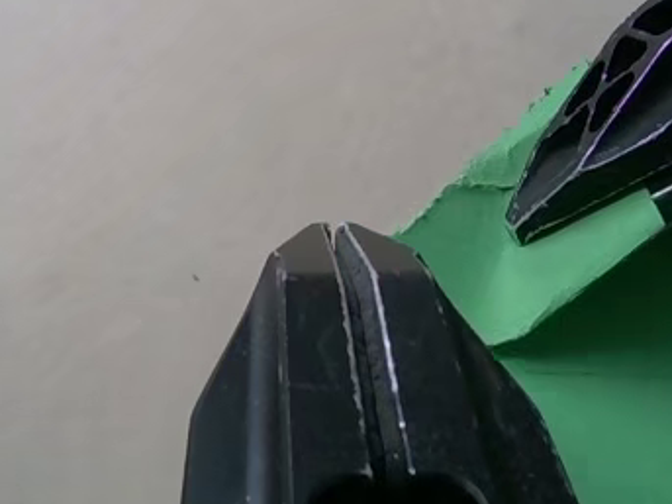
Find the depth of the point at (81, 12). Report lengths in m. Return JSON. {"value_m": 0.168}
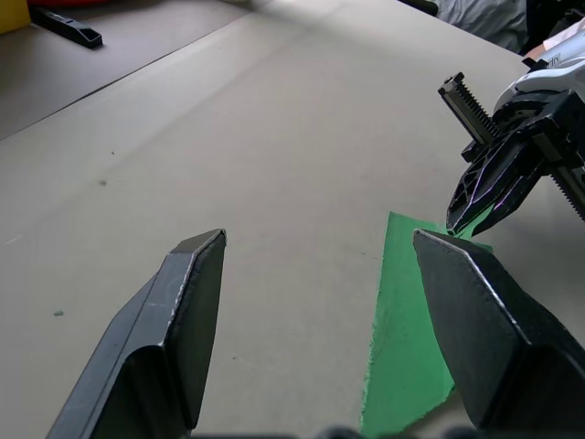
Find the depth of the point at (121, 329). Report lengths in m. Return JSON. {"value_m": 0.060}
